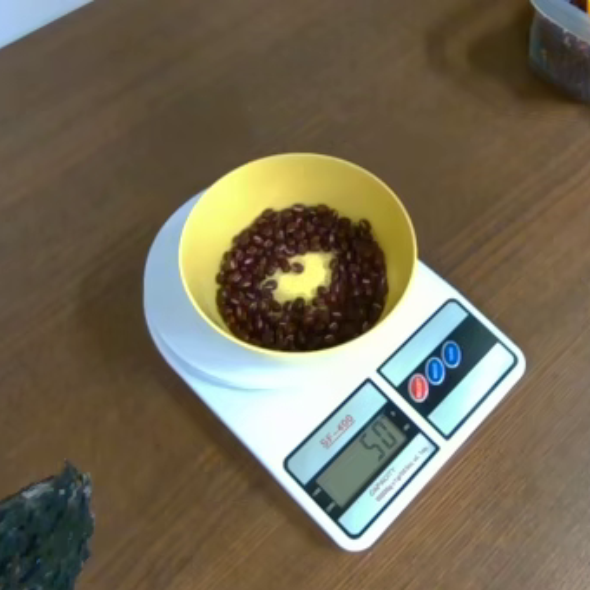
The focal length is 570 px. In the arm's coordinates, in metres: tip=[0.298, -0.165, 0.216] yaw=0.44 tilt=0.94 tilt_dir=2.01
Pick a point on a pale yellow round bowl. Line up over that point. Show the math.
Pale yellow round bowl: pixel (280, 181)
Spot straight below the gripper: (358, 575)
Offset right in the picture ≈ -0.046 m
Offset up in the picture ≈ 0.203 m
Picture right, in the arm's axes = (cos(yaw), sin(yaw)) = (cos(0.44), sin(0.44)) = (0.905, 0.426)
Picture up, in the arm's axes = (-sin(yaw), cos(yaw)) = (-0.426, 0.905)
Move = offset right × picture right + offset up × picture up = -0.046 × (0.905, 0.426) + 0.203 × (-0.426, 0.905) = (-0.128, 0.164) m
Target = tip + move = (0.298, -0.165) + (-0.128, 0.164) = (0.170, -0.001) m
Length of the move = √((-0.128)² + 0.164²) = 0.208 m
Lined up before moving (within 0.02 m)? 0.208 ≥ 0.02, so no
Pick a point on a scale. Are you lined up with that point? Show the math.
Scale: pixel (353, 426)
Spot straight below the gripper: (358, 575)
Offset right in the picture ≈ -0.004 m
Offset up in the picture ≈ 0.075 m
Picture right, in the arm's axes = (cos(yaw), sin(yaw)) = (cos(0.44), sin(0.44)) = (0.905, 0.426)
Picture up, in the arm's axes = (-sin(yaw), cos(yaw)) = (-0.426, 0.905)
Move = offset right × picture right + offset up × picture up = -0.004 × (0.905, 0.426) + 0.075 × (-0.426, 0.905) = (-0.036, 0.066) m
Target = tip + move = (0.298, -0.165) + (-0.036, 0.066) = (0.262, -0.099) m
Length of the move = √((-0.036)² + 0.066²) = 0.075 m
Lined up (within 0.02 m)? 0.075 ≥ 0.02, so no
